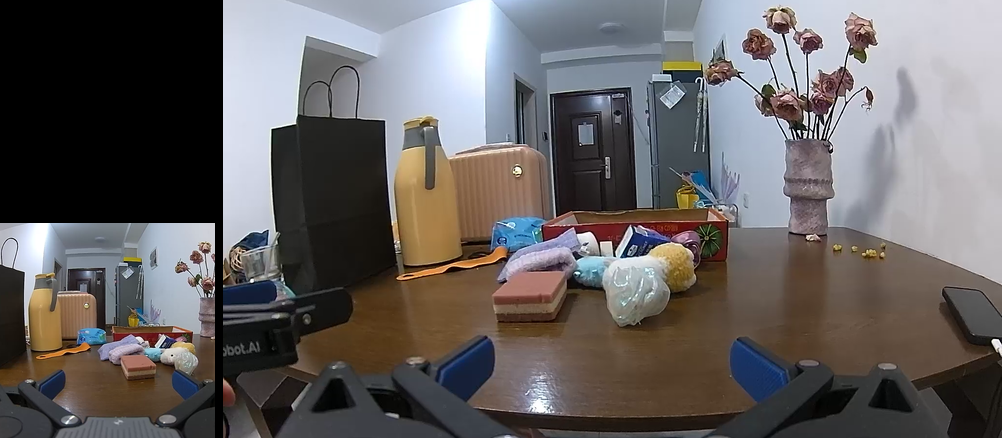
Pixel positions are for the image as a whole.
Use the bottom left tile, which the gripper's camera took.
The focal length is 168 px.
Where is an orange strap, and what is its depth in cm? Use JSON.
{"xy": [63, 351], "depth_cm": 60.5}
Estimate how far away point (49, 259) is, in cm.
308.4
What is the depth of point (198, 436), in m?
0.04
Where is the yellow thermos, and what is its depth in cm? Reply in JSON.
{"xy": [44, 314], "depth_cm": 59.6}
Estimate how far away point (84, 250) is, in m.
4.60
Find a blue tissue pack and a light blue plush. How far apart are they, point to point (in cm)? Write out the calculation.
Blue tissue pack: at (91, 335), depth ≈ 74.2 cm
Light blue plush: at (153, 353), depth ≈ 49.8 cm
Gap across the image ≈ 23.3 cm
Depth gap = 74.2 − 49.8 = 24.4 cm
Distance = √(gap across the image² + depth gap²) = √(23.3² + 24.4²) = 33.7 cm
